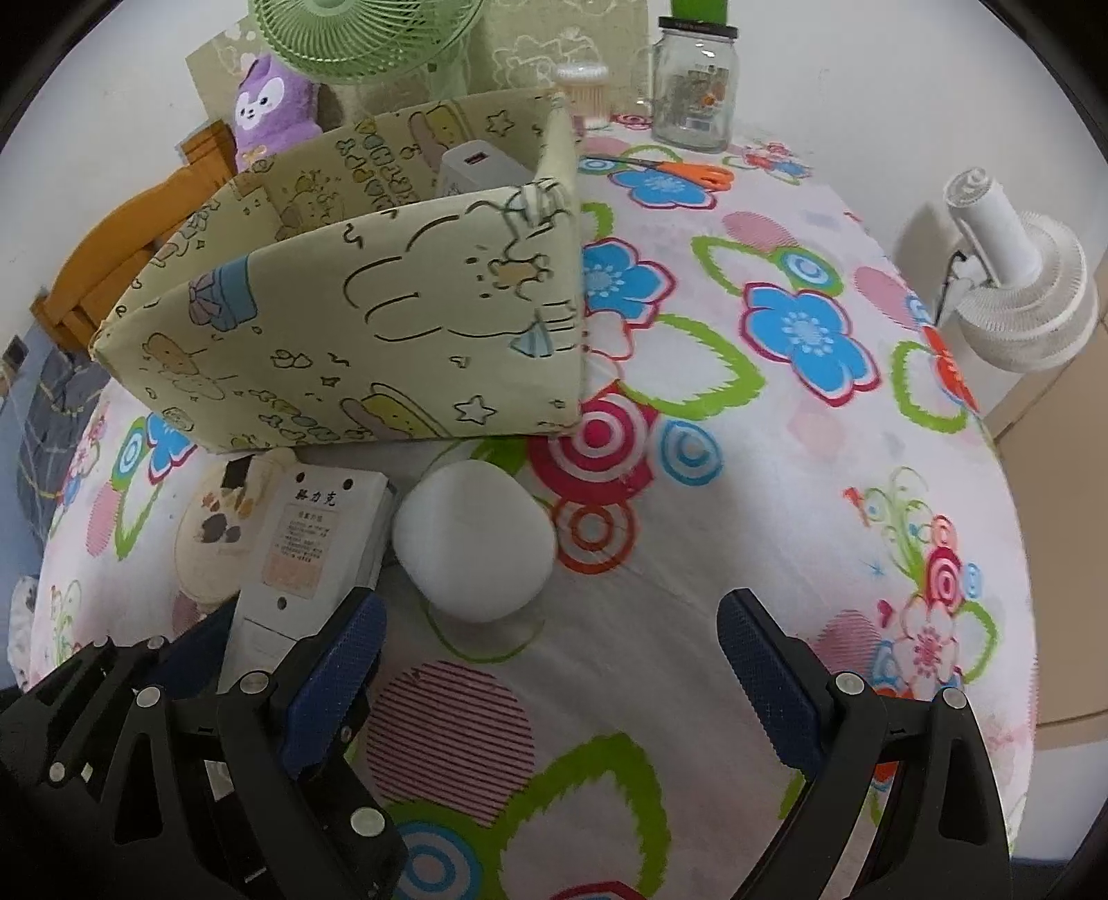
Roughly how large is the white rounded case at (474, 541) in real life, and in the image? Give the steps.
Actual size ≈ 4.6 cm
Edge pixels: (423, 593), (526, 490)
Apparent size = √((526 - 423)² + (593 - 490)²) = 146 px
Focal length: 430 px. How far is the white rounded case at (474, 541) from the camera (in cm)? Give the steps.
Depth = focal length · actual size / apparent size = 430 · 4.6 / 146 = 13.5 cm
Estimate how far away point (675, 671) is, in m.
0.120
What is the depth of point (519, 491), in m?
0.136
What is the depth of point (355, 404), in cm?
13.4
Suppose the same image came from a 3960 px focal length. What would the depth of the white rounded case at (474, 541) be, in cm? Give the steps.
Depth = focal length · actual size / apparent size = 3960 · 4.6 / 146 = 124.8 cm
